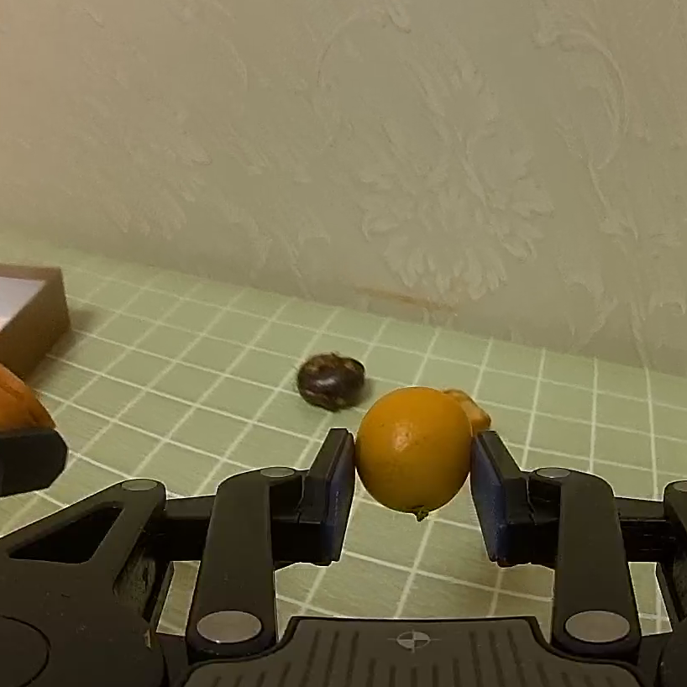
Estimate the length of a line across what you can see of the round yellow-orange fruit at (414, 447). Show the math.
Real size: about 3.0 cm
Edges: (390, 508), (437, 390)
Size in the image = sqrt((437 - 390)^2 + (508 - 390)^2) = 127 px
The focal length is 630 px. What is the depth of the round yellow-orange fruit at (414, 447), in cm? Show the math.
Distance = focal length * real size / size in the image = 630 * 3.0 / 127 = 14.9 cm
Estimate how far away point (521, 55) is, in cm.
38.8
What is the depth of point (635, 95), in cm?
37.9
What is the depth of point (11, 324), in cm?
32.7
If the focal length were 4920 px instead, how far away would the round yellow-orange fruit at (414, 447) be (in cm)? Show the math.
Distance = focal length * real size / size in the image = 4920 * 3.0 / 127 = 116.2 cm
